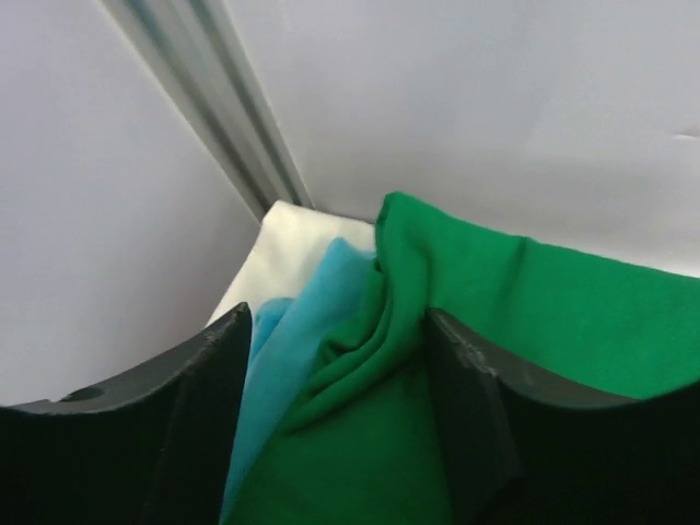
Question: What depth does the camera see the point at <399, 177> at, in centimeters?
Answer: Roughly 25.9 cm.

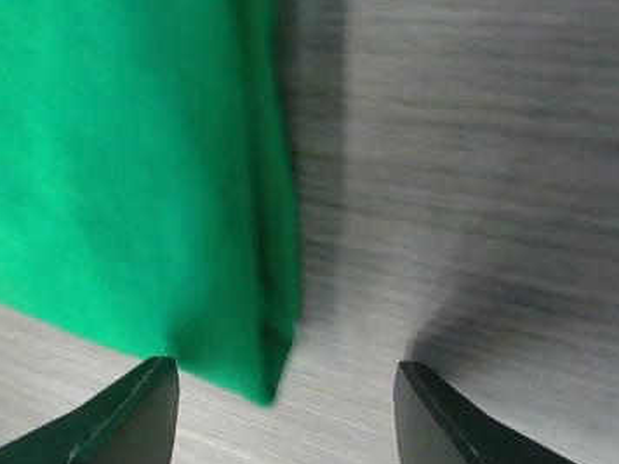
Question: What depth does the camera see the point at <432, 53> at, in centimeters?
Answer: Roughly 11.2 cm.

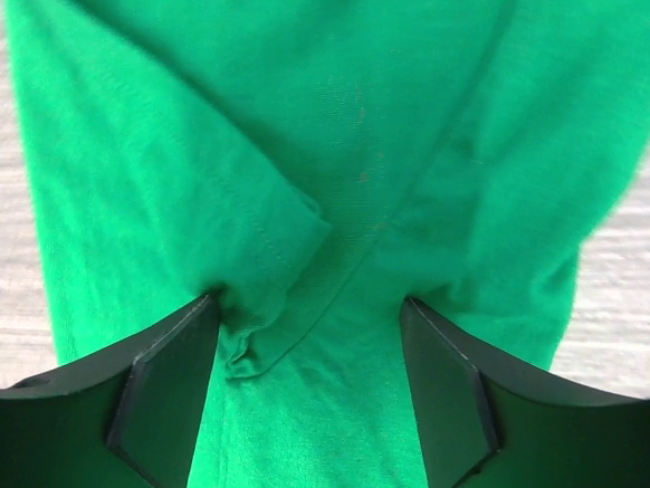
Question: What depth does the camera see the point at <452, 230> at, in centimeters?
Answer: Roughly 14.1 cm.

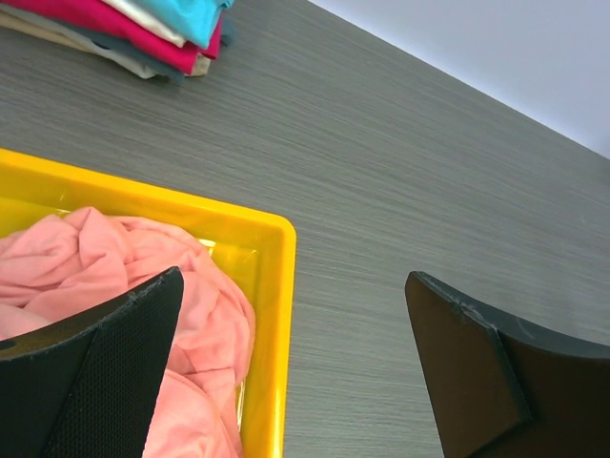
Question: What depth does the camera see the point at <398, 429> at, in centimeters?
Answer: Roughly 38.3 cm.

